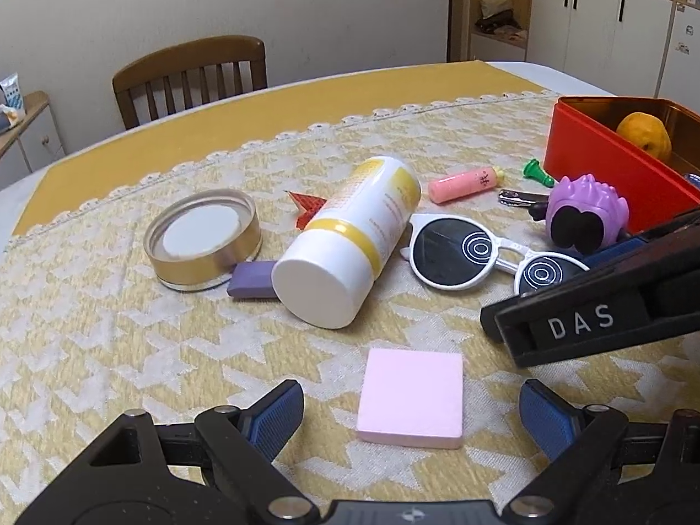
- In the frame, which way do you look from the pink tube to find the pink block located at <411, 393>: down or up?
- down
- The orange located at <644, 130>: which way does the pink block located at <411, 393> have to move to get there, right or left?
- right
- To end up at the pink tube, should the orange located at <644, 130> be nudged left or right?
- left
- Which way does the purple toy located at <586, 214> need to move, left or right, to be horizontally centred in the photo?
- left
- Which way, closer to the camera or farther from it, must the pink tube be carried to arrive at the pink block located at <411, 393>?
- closer
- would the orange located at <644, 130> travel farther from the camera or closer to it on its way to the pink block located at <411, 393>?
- closer
